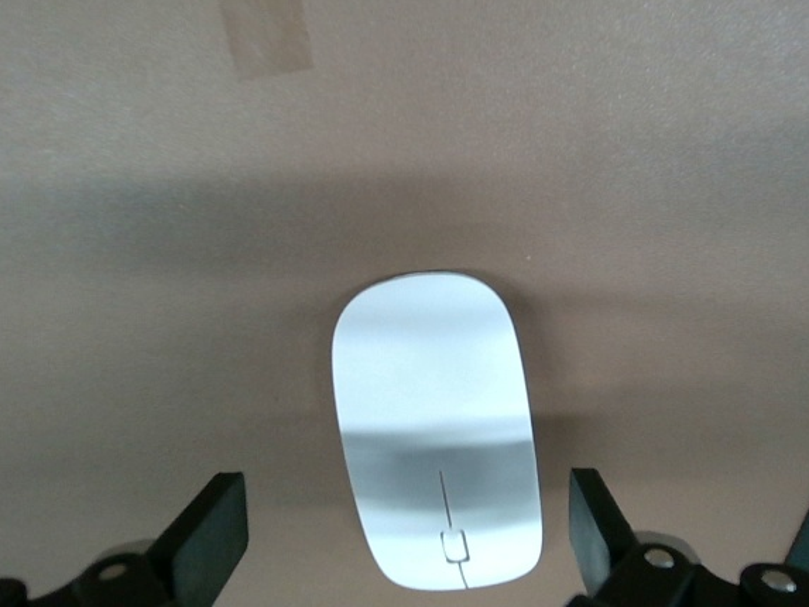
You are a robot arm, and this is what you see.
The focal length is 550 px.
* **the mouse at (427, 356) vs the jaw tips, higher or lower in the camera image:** higher
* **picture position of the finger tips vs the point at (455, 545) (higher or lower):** higher
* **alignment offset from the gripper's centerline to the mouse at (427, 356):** 5 millimeters right, then 38 millimeters up
